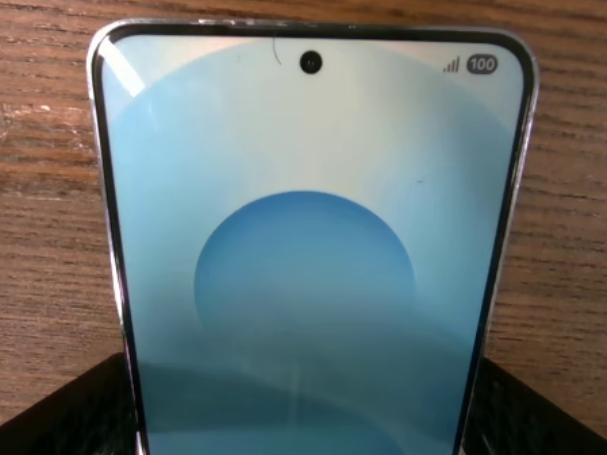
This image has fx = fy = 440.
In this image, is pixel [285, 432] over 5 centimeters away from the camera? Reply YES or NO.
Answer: YES.
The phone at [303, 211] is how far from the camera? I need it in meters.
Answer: 0.076 meters from the camera.
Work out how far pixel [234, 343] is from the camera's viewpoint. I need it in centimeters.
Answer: 8.5 centimeters or so.
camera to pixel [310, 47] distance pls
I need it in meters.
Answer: It's about 0.068 meters away.
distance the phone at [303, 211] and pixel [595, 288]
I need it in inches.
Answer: ~2.6 inches
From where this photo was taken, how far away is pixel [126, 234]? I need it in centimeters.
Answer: 7.5 centimeters, roughly.
